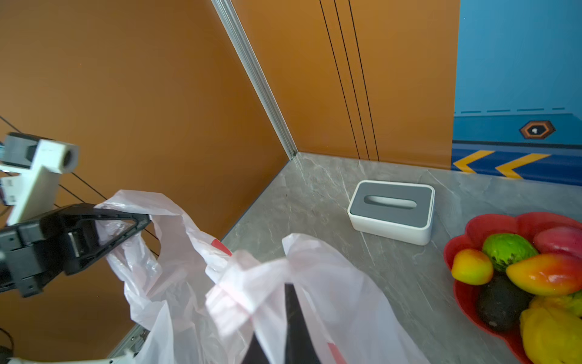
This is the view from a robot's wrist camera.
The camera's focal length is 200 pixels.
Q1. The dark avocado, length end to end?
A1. 7.5 centimeters

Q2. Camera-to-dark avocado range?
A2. 30.7 centimeters

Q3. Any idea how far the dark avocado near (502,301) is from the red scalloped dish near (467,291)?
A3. 4.3 centimeters

